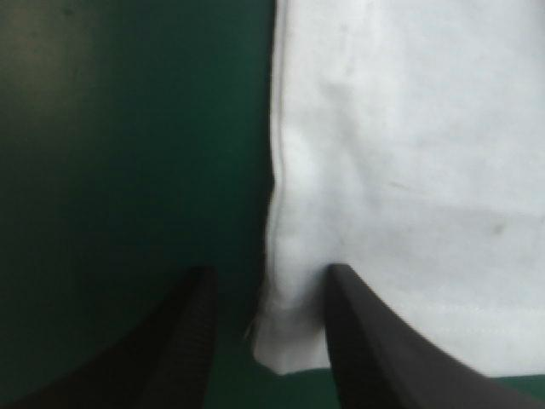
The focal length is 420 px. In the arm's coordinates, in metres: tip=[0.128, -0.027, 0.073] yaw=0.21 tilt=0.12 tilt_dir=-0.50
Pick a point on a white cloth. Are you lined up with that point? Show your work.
White cloth: at (409, 170)
Spot straight below the gripper: (274, 292)
Error right in the picture: about 0.036 m
Error up in the picture: about 0.035 m
Picture right, in the arm's axes = (cos(yaw), sin(yaw)) = (cos(0.21), sin(0.21)) = (0.978, 0.208)
Picture up, in the arm's axes = (-sin(yaw), cos(yaw)) = (-0.208, 0.978)
Move = error right * picture right + error up * picture up = 0.036 * (0.978, 0.208) + 0.035 * (-0.208, 0.978) = (0.028, 0.042) m
Goal = tip + move = (0.128, -0.027) + (0.028, 0.042) = (0.156, 0.015) m
Length of the move = sqrt(0.028^2 + 0.042^2) = 0.050 m
Lined up (within 0.02 m)? 0.050 >= 0.02, so no
